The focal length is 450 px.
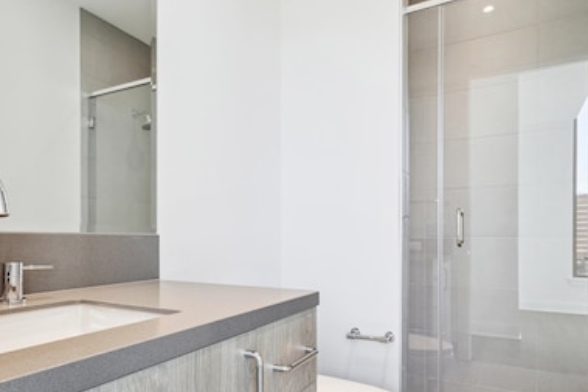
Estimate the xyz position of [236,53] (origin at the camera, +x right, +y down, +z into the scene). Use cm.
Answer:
(-25, -60, 198)

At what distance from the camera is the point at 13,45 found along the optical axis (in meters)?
1.12

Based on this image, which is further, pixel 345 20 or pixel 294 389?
pixel 345 20

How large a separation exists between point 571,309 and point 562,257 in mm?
248

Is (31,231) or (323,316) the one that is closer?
(31,231)

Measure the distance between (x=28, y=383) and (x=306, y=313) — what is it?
2.31 feet

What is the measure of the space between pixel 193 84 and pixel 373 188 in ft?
2.94

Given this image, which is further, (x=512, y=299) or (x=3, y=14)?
(x=512, y=299)

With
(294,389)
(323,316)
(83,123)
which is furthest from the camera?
(323,316)

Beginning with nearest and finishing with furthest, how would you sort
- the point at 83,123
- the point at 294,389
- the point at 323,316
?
1. the point at 294,389
2. the point at 83,123
3. the point at 323,316

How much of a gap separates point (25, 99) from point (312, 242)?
4.50 feet

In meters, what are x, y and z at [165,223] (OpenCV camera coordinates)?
(-0.45, 0.10, 1.52)

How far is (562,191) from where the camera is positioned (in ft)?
7.24

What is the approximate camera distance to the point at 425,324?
2.12 m

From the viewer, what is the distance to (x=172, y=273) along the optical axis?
5.01 ft

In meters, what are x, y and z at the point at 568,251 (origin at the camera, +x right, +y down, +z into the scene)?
(1.29, 0.27, 2.16)

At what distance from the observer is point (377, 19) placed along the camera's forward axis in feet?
6.94

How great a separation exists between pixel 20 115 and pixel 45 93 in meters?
0.10

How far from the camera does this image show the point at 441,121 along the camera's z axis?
2243mm

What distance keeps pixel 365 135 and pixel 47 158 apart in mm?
1349

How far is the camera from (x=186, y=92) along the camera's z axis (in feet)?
5.48

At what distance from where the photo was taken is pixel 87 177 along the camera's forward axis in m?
1.28

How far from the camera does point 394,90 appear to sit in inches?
80.5
